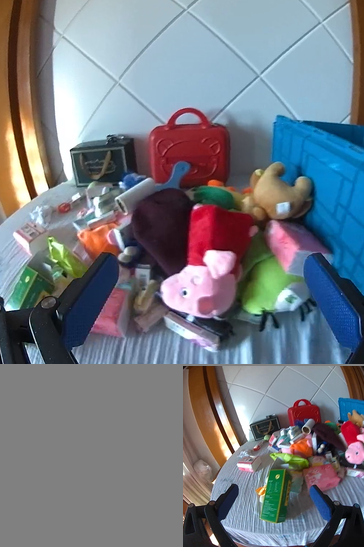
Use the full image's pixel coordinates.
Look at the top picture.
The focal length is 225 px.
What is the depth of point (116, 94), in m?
0.854
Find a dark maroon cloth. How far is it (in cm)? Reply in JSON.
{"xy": [161, 228], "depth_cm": 43.5}
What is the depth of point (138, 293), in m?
0.384
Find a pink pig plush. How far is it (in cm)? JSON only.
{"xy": [205, 286], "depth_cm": 31.6}
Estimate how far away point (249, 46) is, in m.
0.787
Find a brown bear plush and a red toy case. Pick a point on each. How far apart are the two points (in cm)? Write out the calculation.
Brown bear plush: pixel (278, 194), depth ≈ 38.1 cm
Red toy case: pixel (189, 149), depth ≈ 79.0 cm
Gap across the image ≈ 24.7 cm
Depth gap = 79.0 - 38.1 = 40.9 cm
Distance = sqrt(gap across the image^2 + depth gap^2) = sqrt(24.7^2 + 40.9^2) = 47.8 cm
